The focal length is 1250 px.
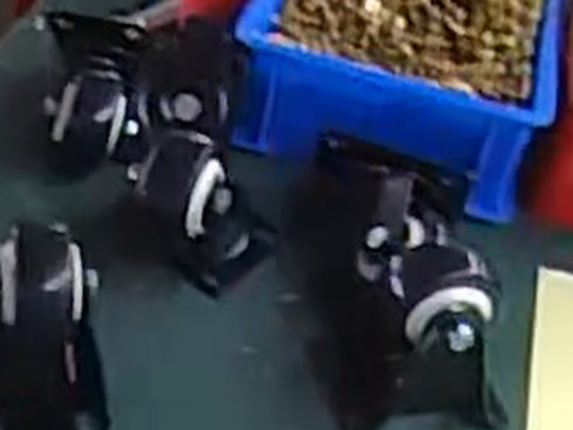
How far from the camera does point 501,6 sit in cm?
66.7

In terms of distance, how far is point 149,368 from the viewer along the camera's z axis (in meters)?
0.506

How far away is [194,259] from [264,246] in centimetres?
3.3

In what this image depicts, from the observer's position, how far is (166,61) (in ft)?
2.003

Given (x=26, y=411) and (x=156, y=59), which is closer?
(x=26, y=411)

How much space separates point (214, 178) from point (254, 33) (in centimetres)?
12.8

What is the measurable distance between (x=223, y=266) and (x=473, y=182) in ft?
0.402

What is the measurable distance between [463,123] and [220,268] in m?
0.130

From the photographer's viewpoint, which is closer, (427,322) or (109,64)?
(427,322)

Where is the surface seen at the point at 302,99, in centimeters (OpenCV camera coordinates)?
(0.8, -5.6, 61.2)

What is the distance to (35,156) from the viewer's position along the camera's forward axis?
587mm

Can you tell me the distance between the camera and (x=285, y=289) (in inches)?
21.93

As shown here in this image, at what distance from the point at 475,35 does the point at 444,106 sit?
81 millimetres

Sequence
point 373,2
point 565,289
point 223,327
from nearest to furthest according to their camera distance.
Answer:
1. point 223,327
2. point 565,289
3. point 373,2

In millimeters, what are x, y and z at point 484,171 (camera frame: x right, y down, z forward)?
(90, -20, 595)

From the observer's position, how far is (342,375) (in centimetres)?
52.4

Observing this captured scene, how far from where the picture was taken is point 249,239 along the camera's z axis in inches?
22.69

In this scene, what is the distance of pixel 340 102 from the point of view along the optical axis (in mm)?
611

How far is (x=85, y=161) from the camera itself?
594 millimetres

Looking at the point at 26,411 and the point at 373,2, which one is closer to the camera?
the point at 26,411

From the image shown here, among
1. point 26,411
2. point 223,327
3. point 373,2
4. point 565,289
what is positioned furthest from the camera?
point 373,2

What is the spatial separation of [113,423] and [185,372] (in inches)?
1.56

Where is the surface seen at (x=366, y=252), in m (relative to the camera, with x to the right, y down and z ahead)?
(0.034, 0.016, 0.554)
